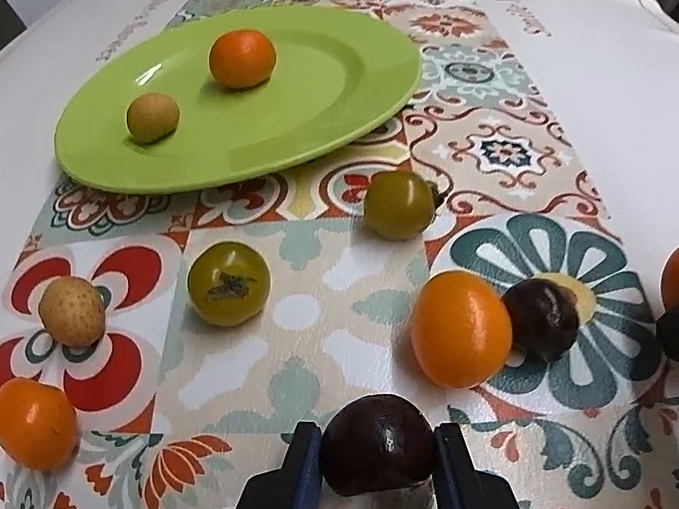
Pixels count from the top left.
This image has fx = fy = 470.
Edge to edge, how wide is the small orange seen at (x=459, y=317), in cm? I'd estimate 3.0 centimetres.
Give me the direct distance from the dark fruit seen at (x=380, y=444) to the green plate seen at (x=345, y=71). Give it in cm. approx 22.8 centimetres
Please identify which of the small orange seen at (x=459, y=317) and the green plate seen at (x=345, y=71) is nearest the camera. Going with the small orange.
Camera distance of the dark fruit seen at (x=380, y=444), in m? Somewhere near 0.108 metres.
